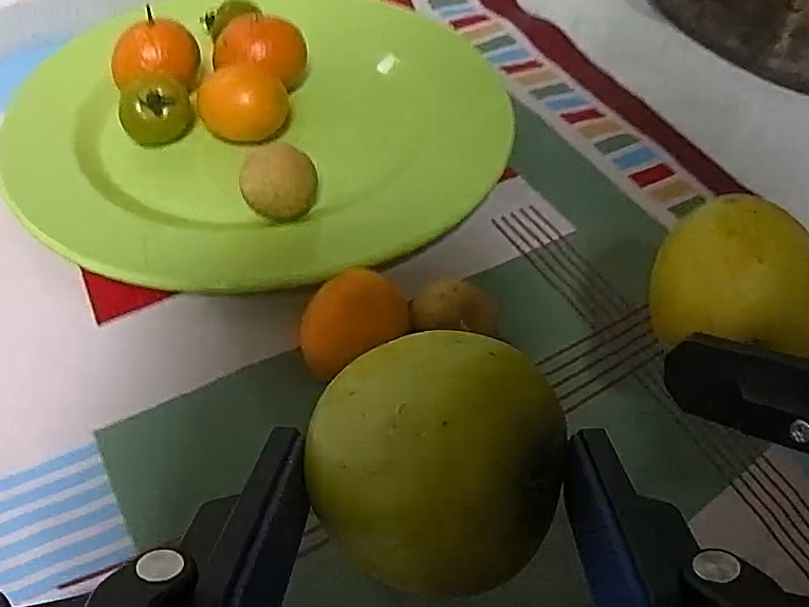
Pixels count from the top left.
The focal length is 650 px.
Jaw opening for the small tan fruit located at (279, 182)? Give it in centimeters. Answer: 2.9 cm wide.
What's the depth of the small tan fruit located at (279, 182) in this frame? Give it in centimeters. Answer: Somewhere near 21.6 cm.
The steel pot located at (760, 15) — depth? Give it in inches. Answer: Roughly 14.5 in from the viewpoint.
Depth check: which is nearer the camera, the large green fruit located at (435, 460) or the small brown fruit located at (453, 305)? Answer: Looks like the large green fruit.
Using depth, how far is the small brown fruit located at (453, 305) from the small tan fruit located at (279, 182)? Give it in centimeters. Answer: Approximately 7.5 cm.
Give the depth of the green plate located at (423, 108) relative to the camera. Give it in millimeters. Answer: Looks like 281 mm.
